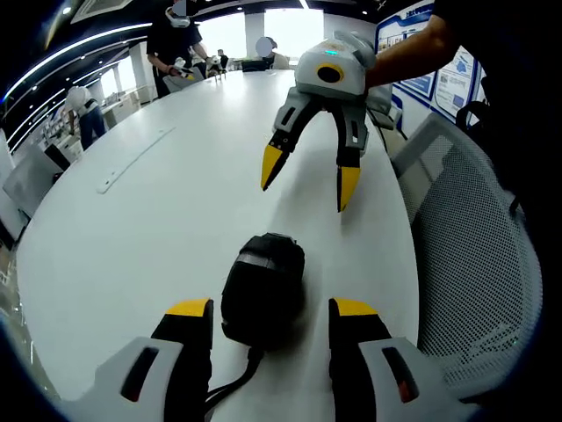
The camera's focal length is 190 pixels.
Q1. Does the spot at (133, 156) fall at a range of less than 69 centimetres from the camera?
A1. Yes.

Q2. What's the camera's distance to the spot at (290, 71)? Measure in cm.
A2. Around 128.9 centimetres.

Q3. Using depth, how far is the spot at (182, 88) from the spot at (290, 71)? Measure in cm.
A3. Around 92.6 centimetres.

